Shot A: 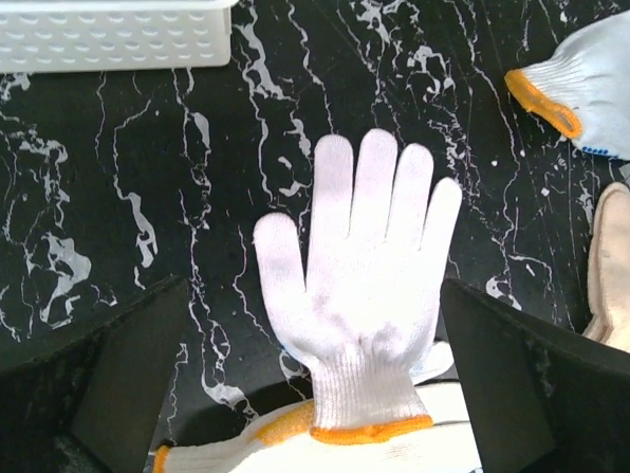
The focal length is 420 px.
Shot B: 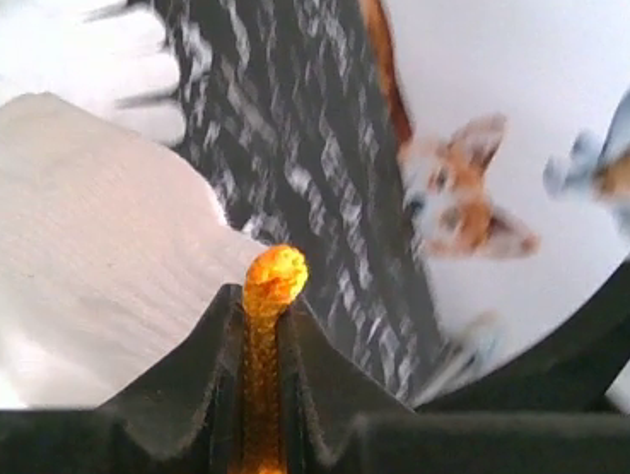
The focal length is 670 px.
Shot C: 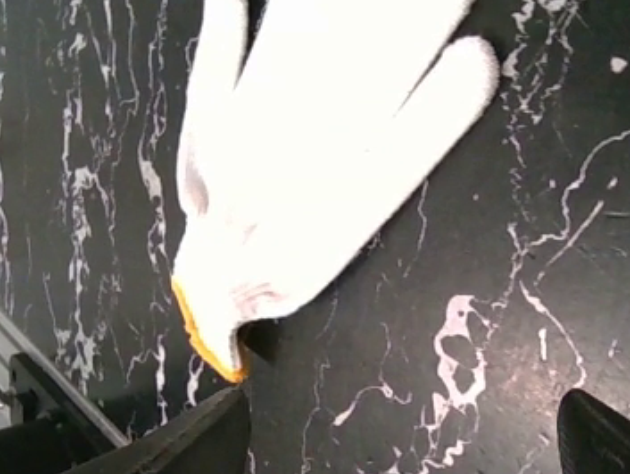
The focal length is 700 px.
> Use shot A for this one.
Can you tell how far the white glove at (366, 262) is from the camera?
The camera sees the white glove at (366, 262) at a depth of 30.3 cm.
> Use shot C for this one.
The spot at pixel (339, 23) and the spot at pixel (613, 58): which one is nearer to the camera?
Depth-wise, of the spot at pixel (339, 23) and the spot at pixel (613, 58), the nearer is the spot at pixel (613, 58).
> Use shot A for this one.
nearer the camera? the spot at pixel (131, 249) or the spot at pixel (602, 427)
Of the spot at pixel (131, 249) and the spot at pixel (602, 427), nearest the camera position is the spot at pixel (602, 427).
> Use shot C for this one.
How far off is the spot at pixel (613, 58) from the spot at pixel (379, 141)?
Measured in 3D, the distance from the spot at pixel (379, 141) to the spot at pixel (613, 58) is 9.1 cm.
